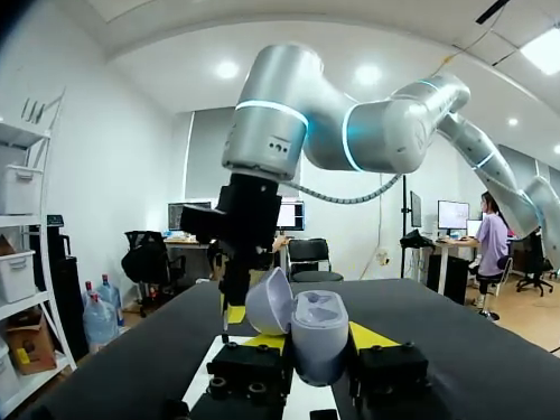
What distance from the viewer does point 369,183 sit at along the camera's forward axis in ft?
9.262

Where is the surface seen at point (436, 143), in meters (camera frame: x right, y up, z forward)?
(2.097, 0.987, 2.654)

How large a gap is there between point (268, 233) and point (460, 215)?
9.793 feet

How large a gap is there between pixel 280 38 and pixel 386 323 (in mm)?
2125

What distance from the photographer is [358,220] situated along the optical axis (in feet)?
9.241

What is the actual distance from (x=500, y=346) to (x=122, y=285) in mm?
2761

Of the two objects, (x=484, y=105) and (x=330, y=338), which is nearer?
(x=330, y=338)

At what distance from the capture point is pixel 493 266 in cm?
135.5

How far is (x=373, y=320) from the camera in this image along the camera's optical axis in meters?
0.375

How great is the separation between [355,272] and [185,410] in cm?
292.9

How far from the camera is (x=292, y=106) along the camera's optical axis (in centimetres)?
26.0

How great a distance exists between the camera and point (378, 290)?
556mm

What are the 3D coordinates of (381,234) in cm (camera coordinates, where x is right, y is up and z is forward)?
(128.2, -30.1, 279.1)

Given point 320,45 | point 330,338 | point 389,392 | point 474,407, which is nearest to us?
point 389,392

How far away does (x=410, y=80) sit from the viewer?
76.44 inches

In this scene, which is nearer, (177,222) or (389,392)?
(389,392)

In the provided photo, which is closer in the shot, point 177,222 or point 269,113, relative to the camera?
point 269,113

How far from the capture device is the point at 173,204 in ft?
8.826

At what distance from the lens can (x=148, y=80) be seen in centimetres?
203.1

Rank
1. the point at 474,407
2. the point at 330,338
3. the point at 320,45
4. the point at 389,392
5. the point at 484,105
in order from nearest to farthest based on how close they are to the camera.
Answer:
the point at 389,392
the point at 330,338
the point at 474,407
the point at 320,45
the point at 484,105

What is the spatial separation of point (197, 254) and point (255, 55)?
7.076 feet

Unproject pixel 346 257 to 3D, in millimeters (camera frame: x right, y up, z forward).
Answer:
(823, -582, 2807)

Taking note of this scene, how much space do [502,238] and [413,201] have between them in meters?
0.961
